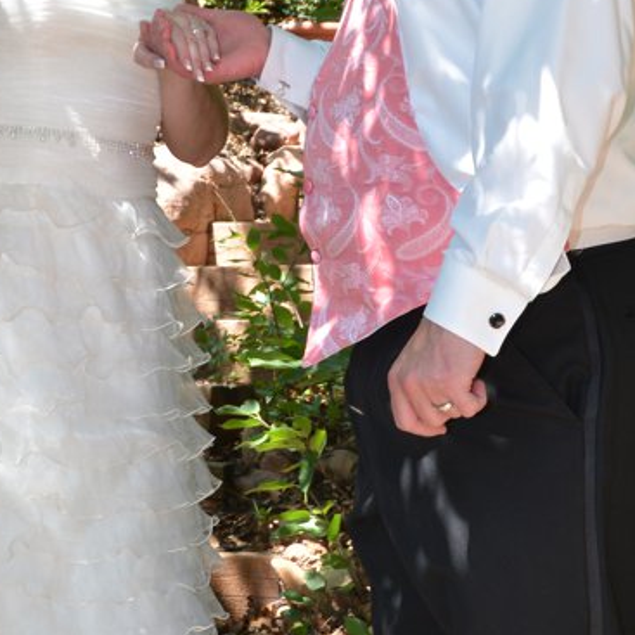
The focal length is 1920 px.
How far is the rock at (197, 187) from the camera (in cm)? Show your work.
Edge pixels: (156, 188), (251, 188)
True size ~ 31.3 cm
Size in pixels = 251 - 156 = 95 px
Depth = focal length * true size / size in pixels = 1920 * 31.3 / 95 = 632.6 cm
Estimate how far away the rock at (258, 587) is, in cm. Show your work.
Edge pixels: (212, 584), (305, 584)
True size ~ 22.4 cm
Size in pixels = 305 - 212 = 93 px
Depth = focal length * true size / size in pixels = 1920 * 22.4 / 93 = 462.5 cm
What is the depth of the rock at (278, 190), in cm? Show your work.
Edge pixels: (286, 147), (277, 218)
True size ~ 24.6 cm
Size in pixels = sqrt((286 - 277)**2 + (218 - 147)**2) = 72 px
Depth = focal length * true size / size in pixels = 1920 * 24.6 / 72 = 656.0 cm
